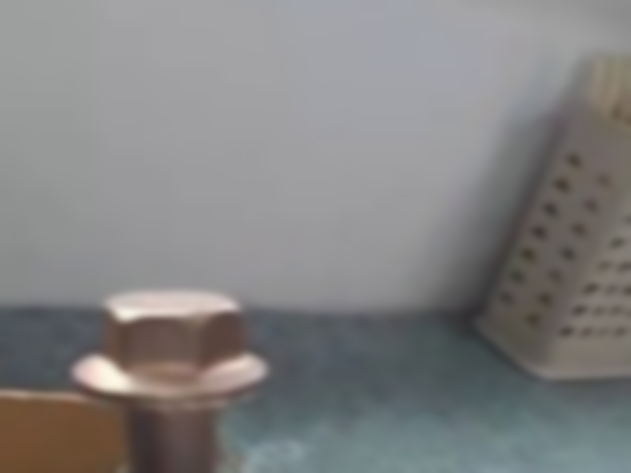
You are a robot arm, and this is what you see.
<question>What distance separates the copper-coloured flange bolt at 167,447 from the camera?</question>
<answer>10.9 cm</answer>
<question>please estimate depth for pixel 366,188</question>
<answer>58.7 cm</answer>
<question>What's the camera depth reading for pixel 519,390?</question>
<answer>62.6 cm</answer>
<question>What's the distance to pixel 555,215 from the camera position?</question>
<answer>63.5 cm</answer>
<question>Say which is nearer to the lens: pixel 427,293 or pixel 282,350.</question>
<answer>pixel 282,350</answer>
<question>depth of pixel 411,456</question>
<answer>51.4 cm</answer>
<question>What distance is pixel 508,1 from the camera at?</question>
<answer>56.4 cm</answer>
